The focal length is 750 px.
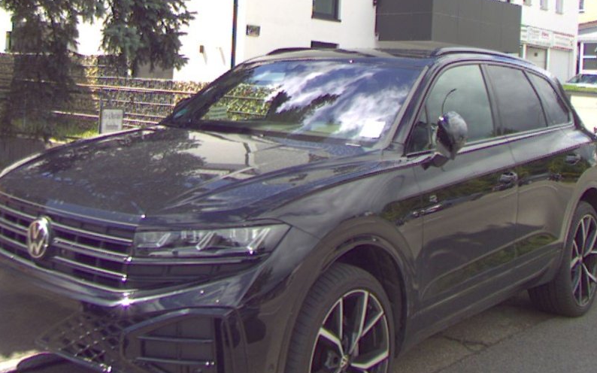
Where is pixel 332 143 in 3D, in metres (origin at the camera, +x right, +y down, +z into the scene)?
(0.15, -0.19, 3.54)

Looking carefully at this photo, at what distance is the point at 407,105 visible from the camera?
152 inches

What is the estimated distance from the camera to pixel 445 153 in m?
3.85

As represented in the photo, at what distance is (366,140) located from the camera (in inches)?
147

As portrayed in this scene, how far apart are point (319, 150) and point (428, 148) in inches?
27.3

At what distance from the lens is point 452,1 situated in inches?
746

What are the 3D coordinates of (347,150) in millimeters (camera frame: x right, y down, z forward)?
(211, -162, 3488)

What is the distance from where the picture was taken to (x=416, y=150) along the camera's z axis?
367 cm

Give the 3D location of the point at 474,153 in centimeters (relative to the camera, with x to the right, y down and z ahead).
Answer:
(87, -18, 410)

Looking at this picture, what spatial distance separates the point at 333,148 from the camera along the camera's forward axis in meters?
3.35

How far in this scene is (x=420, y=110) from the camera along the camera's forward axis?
393cm

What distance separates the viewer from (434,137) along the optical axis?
3.93m

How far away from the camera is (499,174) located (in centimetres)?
438
